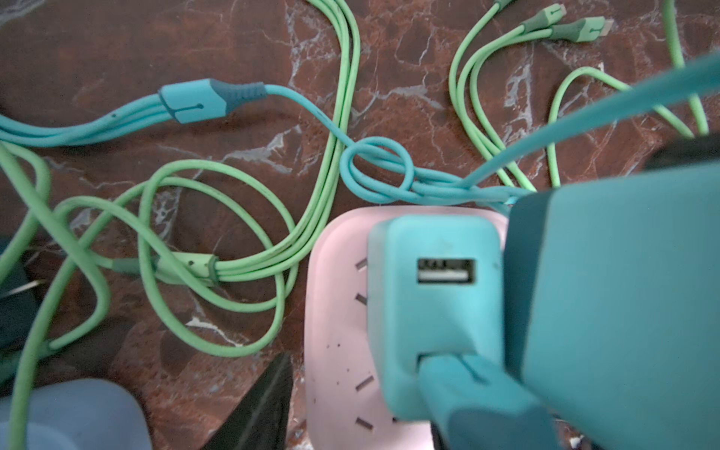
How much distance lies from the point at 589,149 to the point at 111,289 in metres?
0.260

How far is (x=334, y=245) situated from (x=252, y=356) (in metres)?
0.069

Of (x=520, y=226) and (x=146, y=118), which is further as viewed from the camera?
(x=146, y=118)

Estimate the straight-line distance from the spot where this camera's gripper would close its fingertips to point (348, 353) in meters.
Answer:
0.008

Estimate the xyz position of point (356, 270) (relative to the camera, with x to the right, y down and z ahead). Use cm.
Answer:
(-0.1, 1.6, 9.4)

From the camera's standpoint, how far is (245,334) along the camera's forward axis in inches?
4.62

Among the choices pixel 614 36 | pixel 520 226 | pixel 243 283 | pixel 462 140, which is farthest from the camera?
pixel 614 36

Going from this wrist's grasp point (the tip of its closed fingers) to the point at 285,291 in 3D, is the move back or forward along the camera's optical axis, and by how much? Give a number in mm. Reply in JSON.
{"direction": "forward", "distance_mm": 24}

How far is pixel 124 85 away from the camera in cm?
11.7

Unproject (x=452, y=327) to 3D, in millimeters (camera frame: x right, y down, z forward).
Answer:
(19, 20, 51)

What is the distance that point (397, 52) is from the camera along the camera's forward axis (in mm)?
138

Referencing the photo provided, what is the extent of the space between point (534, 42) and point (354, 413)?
0.206 metres

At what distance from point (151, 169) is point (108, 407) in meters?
0.091

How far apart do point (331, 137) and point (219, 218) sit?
0.211 feet

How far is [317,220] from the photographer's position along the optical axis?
0.120 metres

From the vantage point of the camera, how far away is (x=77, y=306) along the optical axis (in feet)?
0.356

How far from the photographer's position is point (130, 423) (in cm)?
9.9

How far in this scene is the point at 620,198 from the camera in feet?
0.127

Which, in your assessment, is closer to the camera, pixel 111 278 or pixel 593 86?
pixel 111 278

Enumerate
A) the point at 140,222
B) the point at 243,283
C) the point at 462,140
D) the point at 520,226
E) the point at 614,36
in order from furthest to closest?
the point at 614,36, the point at 462,140, the point at 243,283, the point at 140,222, the point at 520,226

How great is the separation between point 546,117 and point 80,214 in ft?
0.796

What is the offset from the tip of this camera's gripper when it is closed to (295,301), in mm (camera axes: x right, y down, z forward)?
(-30, -16, 27)

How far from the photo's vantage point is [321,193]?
0.122m

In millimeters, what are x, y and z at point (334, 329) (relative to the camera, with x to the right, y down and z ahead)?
(-9, 36, 92)

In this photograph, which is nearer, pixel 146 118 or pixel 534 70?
pixel 146 118

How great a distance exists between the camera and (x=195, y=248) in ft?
0.383

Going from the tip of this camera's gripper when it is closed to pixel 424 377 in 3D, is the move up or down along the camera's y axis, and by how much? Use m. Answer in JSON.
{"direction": "up", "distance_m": 0.024}
